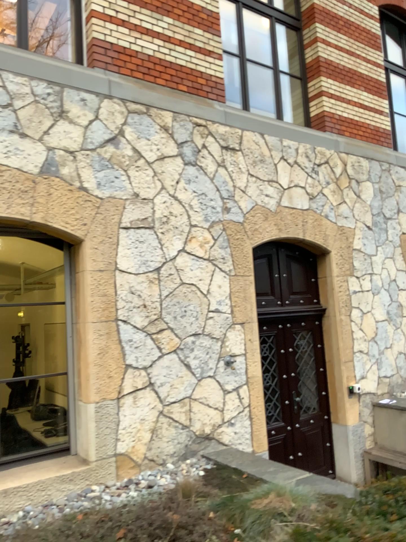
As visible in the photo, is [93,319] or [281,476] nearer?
[281,476]

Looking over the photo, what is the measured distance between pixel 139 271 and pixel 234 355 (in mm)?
1358

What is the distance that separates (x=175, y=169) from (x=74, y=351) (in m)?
1.98

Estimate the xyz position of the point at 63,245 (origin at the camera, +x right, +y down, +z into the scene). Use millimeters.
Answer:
(-1206, -170, 3873)

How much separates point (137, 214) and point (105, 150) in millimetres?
630

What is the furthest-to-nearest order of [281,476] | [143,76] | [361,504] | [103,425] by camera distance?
[143,76] > [103,425] > [281,476] > [361,504]

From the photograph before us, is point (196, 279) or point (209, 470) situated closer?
point (209, 470)

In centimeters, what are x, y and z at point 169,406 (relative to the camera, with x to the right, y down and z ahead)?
(-30, 129, 407)

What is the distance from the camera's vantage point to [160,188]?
4.30 metres

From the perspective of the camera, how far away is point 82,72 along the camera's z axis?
4066 millimetres

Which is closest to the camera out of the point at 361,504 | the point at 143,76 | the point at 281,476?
the point at 361,504

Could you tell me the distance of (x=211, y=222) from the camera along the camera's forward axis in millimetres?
4617

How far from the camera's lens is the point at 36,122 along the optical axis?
144 inches

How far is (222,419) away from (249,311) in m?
1.14

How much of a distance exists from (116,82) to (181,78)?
2.88 ft

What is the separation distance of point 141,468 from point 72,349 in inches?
46.3

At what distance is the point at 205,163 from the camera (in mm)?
4664

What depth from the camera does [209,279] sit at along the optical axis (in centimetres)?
451

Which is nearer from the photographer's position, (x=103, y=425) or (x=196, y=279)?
(x=103, y=425)

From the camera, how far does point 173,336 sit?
4.19 metres

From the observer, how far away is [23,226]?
3578 mm

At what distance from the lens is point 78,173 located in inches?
151

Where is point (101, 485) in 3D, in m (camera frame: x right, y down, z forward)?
(-0.79, 1.73, 3.51)
